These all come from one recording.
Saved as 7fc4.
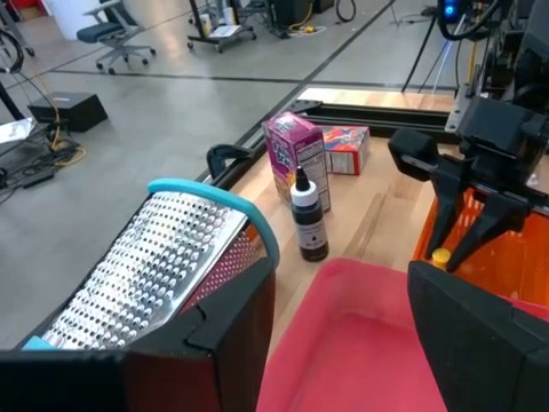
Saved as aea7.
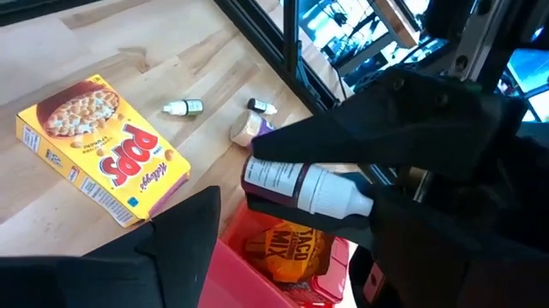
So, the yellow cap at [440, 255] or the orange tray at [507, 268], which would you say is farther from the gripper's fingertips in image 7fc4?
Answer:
The orange tray.
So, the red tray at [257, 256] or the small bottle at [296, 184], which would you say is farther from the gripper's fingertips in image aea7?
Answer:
The red tray.
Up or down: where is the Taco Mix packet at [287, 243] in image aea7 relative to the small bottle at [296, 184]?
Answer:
Down.
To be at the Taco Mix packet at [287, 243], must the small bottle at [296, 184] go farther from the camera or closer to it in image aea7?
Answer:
Farther.
